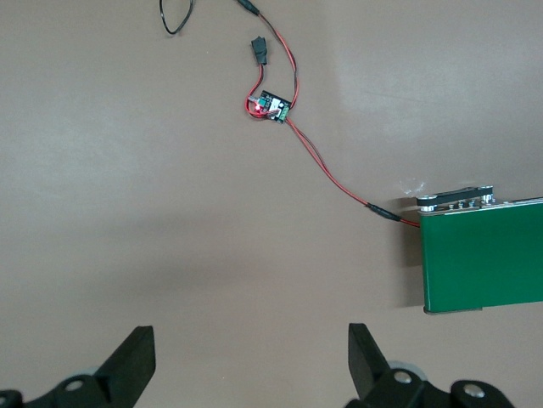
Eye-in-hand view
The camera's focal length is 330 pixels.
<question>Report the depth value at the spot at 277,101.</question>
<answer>roughly 20 in</answer>
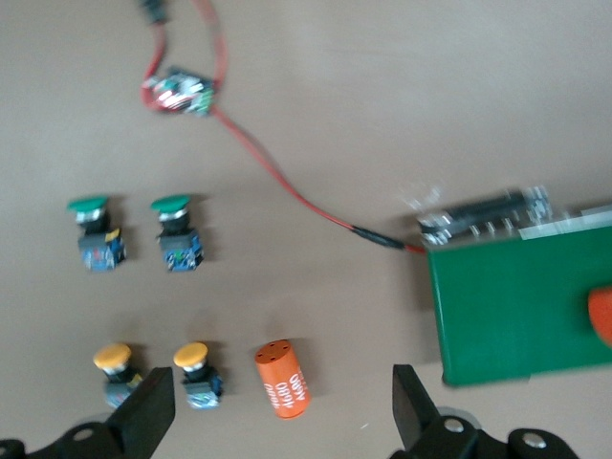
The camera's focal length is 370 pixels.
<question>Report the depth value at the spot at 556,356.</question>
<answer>roughly 14 in</answer>
